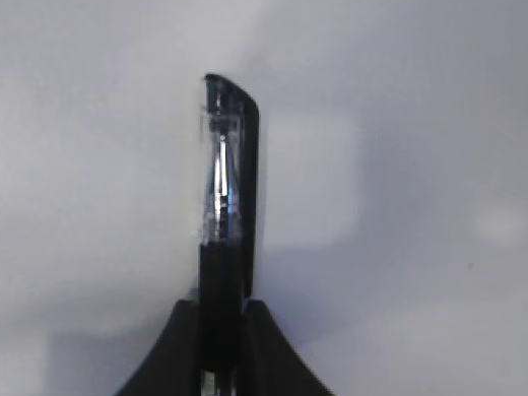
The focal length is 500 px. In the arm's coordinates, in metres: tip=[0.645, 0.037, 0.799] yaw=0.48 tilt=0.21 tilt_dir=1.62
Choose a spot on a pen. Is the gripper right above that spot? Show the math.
Pen: pixel (225, 242)
Going straight down, the gripper lands at: (217, 316)
Offset right in the picture ≈ 0.001 m
Offset up in the picture ≈ 0.021 m
Picture right, in the arm's axes = (cos(yaw), sin(yaw)) = (cos(0.48), sin(0.48)) = (0.887, 0.462)
Picture up, in the arm's axes = (-sin(yaw), cos(yaw)) = (-0.462, 0.887)
Move = offset right × picture right + offset up × picture up = 0.001 × (0.887, 0.462) + 0.021 × (-0.462, 0.887) = (-0.009, 0.019) m
New position = tip + move = (0.645, 0.037) + (-0.009, 0.019) = (0.636, 0.056) m
Distance to move = √((-0.009)² + 0.019²) = 0.021 m
Lined up (within 0.02 m)? 0.021 ≥ 0.02, so no
